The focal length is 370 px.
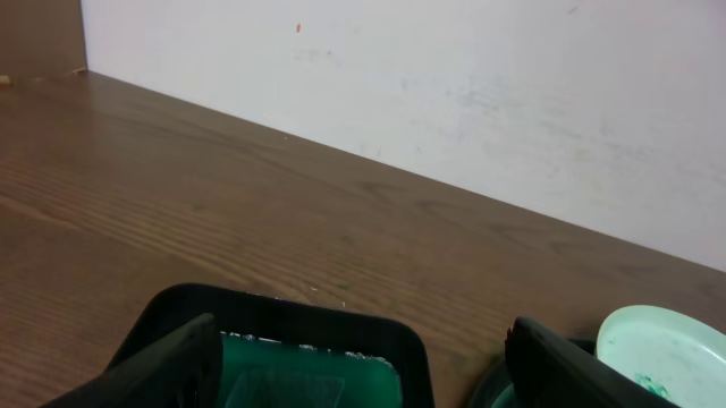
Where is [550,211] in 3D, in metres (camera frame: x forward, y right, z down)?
(0.613, 0.310, 0.010)

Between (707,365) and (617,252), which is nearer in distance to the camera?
(707,365)

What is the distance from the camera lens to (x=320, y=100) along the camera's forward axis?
58.3cm

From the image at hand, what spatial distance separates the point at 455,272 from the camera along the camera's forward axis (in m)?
0.425

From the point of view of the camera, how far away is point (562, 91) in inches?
20.47

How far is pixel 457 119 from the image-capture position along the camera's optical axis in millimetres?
562

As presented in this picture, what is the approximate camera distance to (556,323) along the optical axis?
39.6cm

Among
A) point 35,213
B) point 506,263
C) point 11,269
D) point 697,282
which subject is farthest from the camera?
point 697,282

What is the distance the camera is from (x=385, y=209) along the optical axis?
507mm

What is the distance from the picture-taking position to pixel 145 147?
19.31 inches

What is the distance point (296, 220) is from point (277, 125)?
243 millimetres

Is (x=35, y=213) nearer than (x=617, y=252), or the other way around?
(x=35, y=213)

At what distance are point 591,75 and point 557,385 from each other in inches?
21.86

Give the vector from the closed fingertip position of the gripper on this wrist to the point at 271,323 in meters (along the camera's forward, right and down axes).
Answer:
(0.184, -0.070, 0.056)

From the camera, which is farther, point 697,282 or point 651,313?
point 697,282

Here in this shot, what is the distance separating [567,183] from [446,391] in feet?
1.407

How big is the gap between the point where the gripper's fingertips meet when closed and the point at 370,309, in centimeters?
26.4

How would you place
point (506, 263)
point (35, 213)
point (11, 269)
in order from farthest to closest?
point (506, 263)
point (35, 213)
point (11, 269)

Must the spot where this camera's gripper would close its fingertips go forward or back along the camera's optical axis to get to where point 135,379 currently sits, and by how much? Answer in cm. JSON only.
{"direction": "back", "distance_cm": 3.3}

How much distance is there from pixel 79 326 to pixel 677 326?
52.2 centimetres

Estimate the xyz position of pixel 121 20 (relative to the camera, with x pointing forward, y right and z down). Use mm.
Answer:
(578, -387, -293)

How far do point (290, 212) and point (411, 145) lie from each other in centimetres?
24.3

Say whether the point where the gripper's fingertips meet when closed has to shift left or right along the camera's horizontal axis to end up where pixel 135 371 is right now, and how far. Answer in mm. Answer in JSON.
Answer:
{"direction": "left", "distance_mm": 39}

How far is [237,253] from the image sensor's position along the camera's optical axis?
37.2 cm

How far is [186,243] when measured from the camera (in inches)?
14.45

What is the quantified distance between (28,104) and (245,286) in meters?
0.450

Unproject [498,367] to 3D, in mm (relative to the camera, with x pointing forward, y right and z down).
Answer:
(313, 114, 139)
